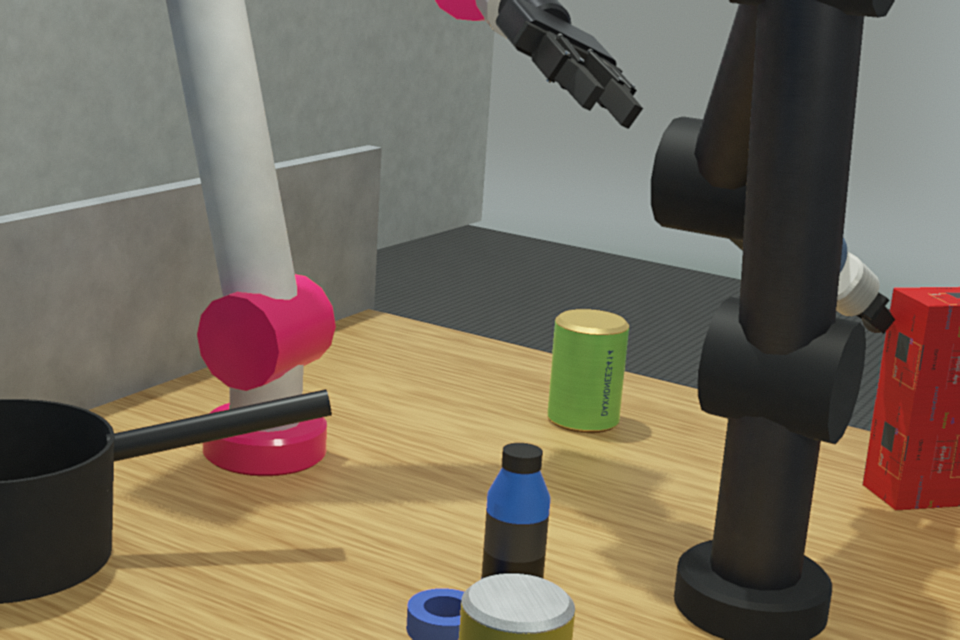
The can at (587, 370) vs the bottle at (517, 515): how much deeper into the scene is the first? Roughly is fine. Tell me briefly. 0.4 m farther.
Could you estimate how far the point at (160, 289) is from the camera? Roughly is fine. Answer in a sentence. The point at (160, 289) sits about 1.4 m away.
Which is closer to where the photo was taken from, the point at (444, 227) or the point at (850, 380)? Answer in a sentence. Pretty sure it's the point at (850, 380).
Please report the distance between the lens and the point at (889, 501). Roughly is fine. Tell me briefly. Close to 1.3 m.
